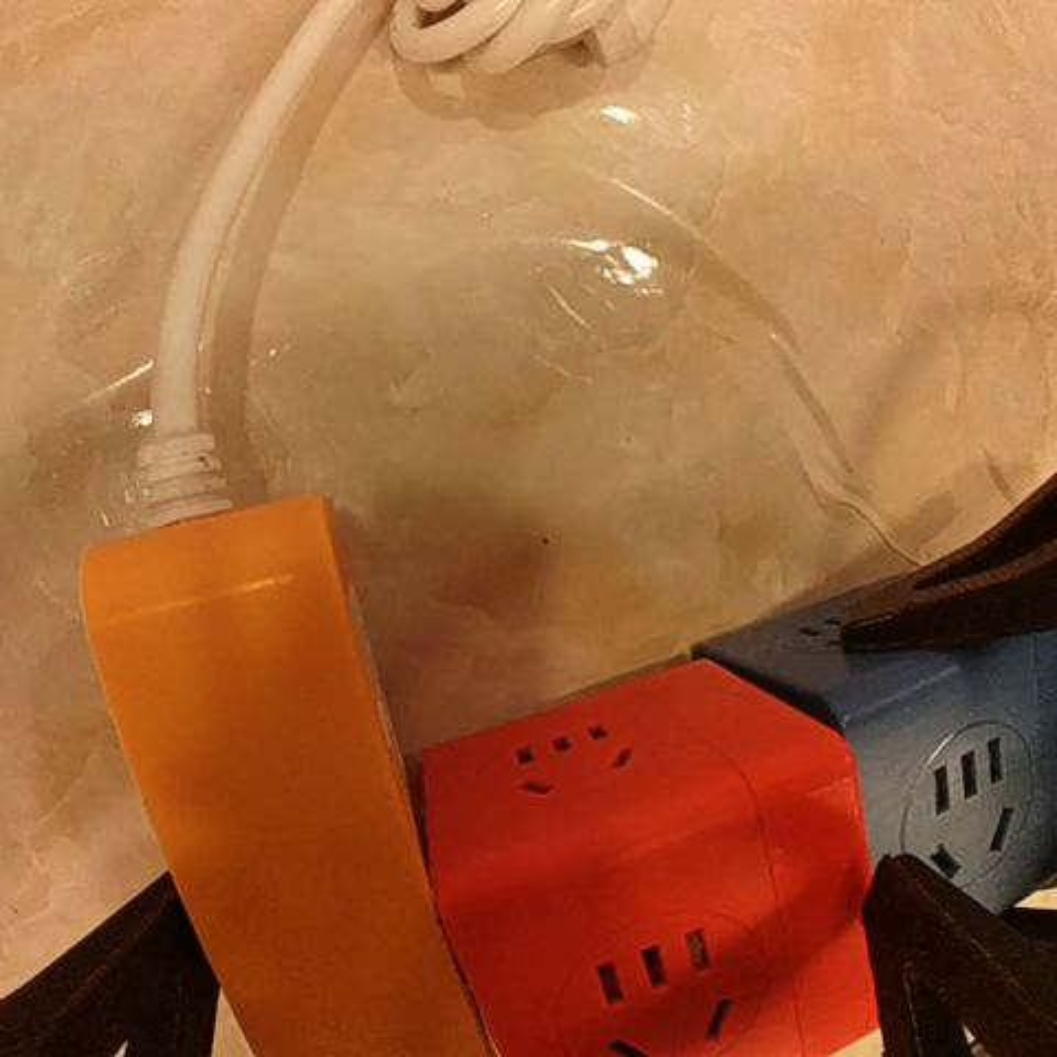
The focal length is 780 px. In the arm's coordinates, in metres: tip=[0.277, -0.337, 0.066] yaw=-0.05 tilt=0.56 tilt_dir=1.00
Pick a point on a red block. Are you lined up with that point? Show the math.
Red block: pixel (648, 846)
Going straight down, the gripper lands at: (540, 914)
Offset right in the picture ≈ 0.013 m
Offset up in the picture ≈ 0.010 m
Picture right, in the arm's axes = (cos(yaw), sin(yaw)) = (cos(-0.05), sin(-0.05)) = (0.999, -0.050)
Picture up, in the arm's axes = (-sin(yaw), cos(yaw)) = (0.050, 0.999)
Move = offset right * picture right + offset up * picture up = 0.013 * (0.999, -0.050) + 0.010 * (0.050, 0.999) = (0.013, 0.009) m
Target = tip + move = (0.277, -0.337) + (0.013, 0.009) = (0.290, -0.328) m
Distance to move = sqrt(0.013^2 + 0.009^2) = 0.016 m
Lined up (within 0.02 m)? 0.016 < 0.02, so yes
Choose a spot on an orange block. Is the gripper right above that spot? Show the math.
Orange block: pixel (223, 617)
Going straight down, the gripper lands at: (540, 914)
Offset right in the picture ≈ -0.037 m
Offset up in the picture ≈ 0.041 m
Picture right, in the arm's axes = (cos(yaw), sin(yaw)) = (cos(-0.05), sin(-0.05)) = (0.999, -0.050)
Picture up, in the arm's axes = (-sin(yaw), cos(yaw)) = (0.050, 0.999)
Move = offset right * picture right + offset up * picture up = -0.037 * (0.999, -0.050) + 0.041 * (0.050, 0.999) = (-0.035, 0.043) m
Target = tip + move = (0.277, -0.337) + (-0.035, 0.043) = (0.242, -0.294) m
Distance to move = sqrt((-0.035)^2 + 0.043^2) = 0.055 m
Lined up (within 0.02 m)? 0.055 >= 0.02, so no
